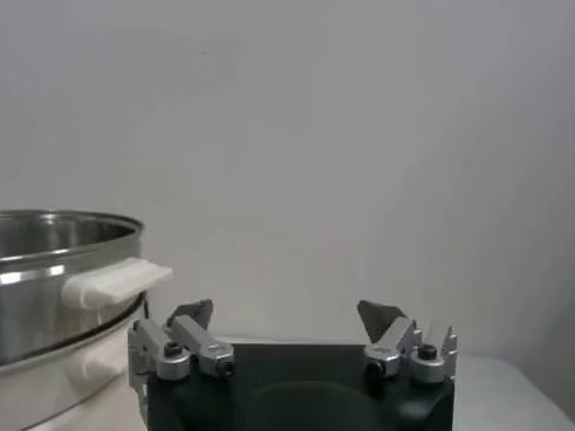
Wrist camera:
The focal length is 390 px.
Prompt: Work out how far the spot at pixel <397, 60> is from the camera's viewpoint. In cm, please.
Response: 59.3 cm

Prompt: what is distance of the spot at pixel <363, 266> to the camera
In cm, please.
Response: 62.8 cm

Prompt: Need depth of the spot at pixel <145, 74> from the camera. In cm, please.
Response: 62.2 cm

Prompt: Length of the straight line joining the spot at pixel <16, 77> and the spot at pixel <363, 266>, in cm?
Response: 66.8 cm

